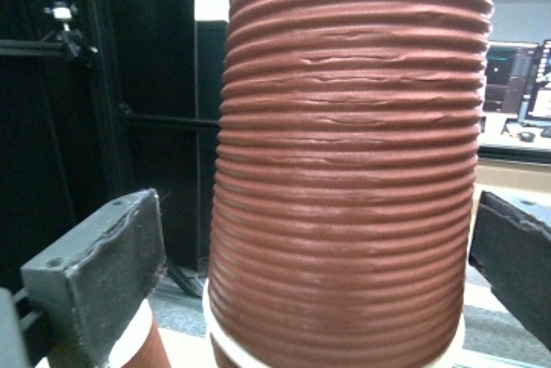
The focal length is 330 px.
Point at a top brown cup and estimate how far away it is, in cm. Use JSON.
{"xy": [348, 177], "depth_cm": 7.2}
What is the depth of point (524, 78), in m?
1.55
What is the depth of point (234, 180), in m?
0.09
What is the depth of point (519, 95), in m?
1.57
